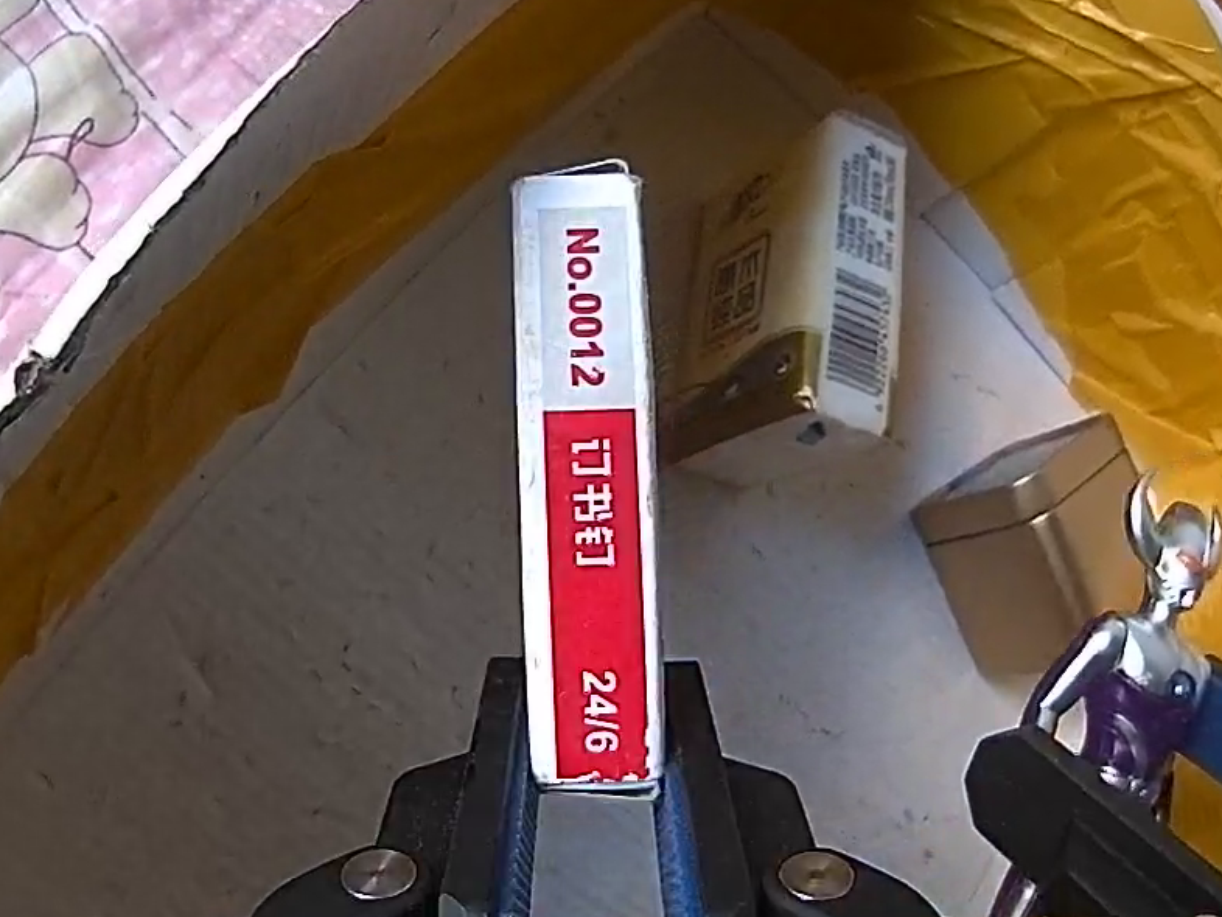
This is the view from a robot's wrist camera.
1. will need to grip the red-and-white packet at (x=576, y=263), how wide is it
1.4 centimetres
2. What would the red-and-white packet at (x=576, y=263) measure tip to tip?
6.7 centimetres
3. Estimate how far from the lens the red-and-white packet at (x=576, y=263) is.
10.3 centimetres
